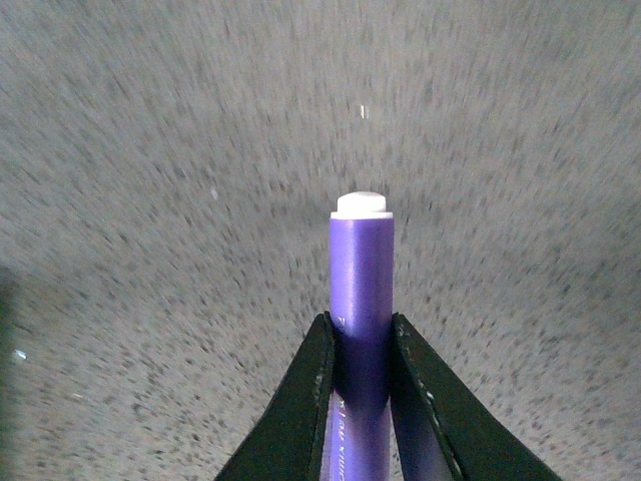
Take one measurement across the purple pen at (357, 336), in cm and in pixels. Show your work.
Physical size ≈ 1.2 cm
Edge pixels: (337, 336), (389, 337)
Size in the image = sqrt((389 - 337)^2 + (337 - 336)^2) = 52 px
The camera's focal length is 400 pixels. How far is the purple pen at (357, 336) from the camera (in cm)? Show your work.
Distance from the camera = focal length * physical size / size in the image = 400 * 1.2 / 52 = 9.2 cm
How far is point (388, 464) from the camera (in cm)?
9.4
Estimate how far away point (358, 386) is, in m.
0.088
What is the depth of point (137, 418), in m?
0.154
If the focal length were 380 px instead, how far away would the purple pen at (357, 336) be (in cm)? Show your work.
Distance from the camera = focal length * physical size / size in the image = 380 * 1.2 / 52 = 8.8 cm
